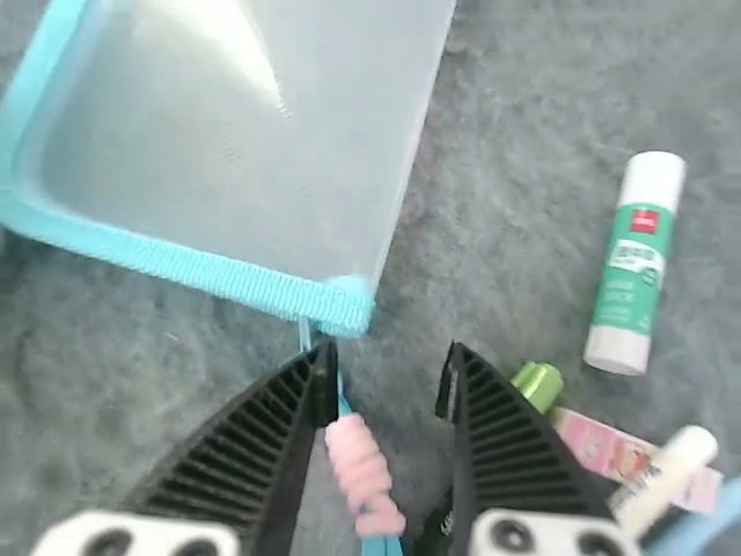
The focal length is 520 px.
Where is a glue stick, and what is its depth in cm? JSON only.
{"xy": [631, 264], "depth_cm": 18.4}
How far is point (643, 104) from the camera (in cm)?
21.8
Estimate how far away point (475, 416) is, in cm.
10.6
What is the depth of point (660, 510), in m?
0.158
